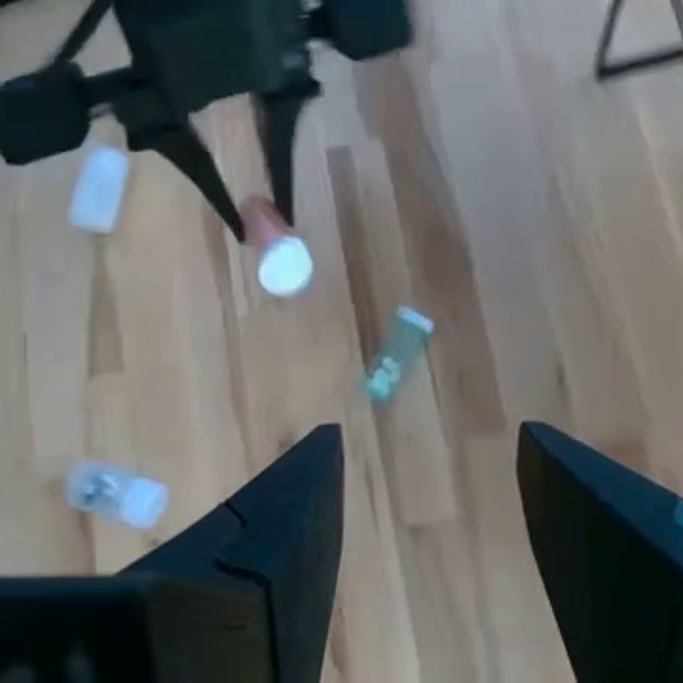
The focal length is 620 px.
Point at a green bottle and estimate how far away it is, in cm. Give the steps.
Pixel: (399, 355)
Edges: (376, 403), (418, 311)
Span in pixels = √((418 - 376)² + (403 - 311)²) = 101 px
Real span ≈ 6.9 cm
Distance from the camera = focal length · real span / span in pixels = 620 · 6.9 / 101 = 42.4 cm
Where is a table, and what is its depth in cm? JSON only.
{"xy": [560, 247], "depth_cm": 42.6}
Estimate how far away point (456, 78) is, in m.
0.460
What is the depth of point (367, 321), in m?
0.439
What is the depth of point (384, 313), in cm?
43.9
